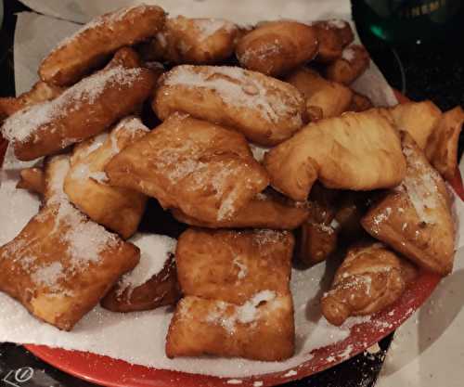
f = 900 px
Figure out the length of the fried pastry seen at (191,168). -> About 82 mm.
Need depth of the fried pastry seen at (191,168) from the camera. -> 477 mm.
